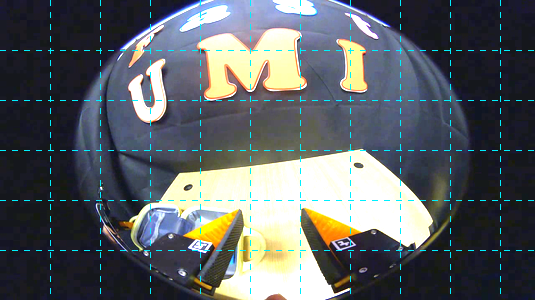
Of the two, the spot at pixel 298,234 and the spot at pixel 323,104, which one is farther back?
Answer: The more distant is the spot at pixel 323,104.
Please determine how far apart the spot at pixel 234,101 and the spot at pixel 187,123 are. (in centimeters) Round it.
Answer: Estimated: 22 cm.
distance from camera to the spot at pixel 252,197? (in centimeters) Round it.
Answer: Estimated at 47 cm.
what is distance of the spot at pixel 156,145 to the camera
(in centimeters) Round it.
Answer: I'd estimate 49 cm.
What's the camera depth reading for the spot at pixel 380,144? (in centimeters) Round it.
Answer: It's roughly 63 cm from the lens.
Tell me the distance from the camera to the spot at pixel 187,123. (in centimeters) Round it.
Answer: The spot at pixel 187,123 sits about 46 cm away.
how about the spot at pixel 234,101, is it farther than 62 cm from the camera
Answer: no
